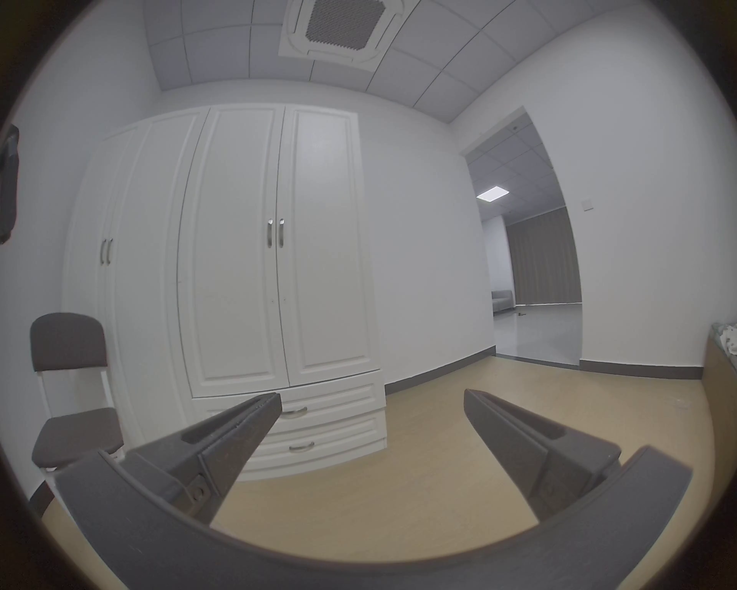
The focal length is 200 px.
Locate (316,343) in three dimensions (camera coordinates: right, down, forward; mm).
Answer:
(-208, 191, 763)

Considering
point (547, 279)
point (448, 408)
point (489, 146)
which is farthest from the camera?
point (547, 279)

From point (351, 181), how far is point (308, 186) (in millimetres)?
206

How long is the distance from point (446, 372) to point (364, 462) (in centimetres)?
121.9

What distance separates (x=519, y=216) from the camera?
188.02 inches

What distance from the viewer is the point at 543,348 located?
5.941ft

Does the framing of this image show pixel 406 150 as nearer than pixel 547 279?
Yes

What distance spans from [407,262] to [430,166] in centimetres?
112.6

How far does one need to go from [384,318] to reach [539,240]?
5.64 m

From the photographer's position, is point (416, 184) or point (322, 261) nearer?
point (322, 261)

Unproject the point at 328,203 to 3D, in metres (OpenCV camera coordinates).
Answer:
(-0.173, -0.397, 0.809)

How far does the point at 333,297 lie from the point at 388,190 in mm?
1206

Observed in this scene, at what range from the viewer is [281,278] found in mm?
727

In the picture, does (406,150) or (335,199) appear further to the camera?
(406,150)

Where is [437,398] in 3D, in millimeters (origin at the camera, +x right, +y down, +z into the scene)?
(501, 750, 1322)

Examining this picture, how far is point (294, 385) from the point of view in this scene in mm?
717

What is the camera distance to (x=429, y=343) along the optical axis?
5.435 ft

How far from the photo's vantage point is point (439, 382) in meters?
1.58

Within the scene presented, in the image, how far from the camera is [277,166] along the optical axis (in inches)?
28.59

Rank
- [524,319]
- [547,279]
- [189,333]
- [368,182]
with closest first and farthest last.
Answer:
1. [189,333]
2. [368,182]
3. [524,319]
4. [547,279]

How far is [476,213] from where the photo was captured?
2.00 meters

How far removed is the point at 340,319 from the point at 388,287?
0.78m

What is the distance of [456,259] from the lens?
6.006 feet
